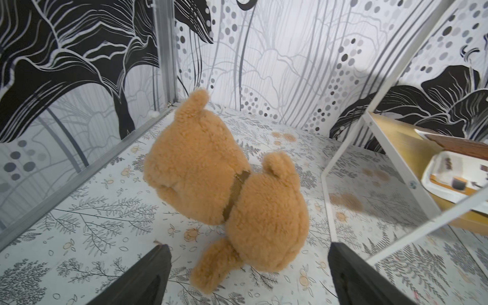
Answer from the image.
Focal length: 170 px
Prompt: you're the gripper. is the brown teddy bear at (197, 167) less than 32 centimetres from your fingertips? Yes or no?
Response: yes

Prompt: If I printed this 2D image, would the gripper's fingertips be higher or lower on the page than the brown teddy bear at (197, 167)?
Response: lower

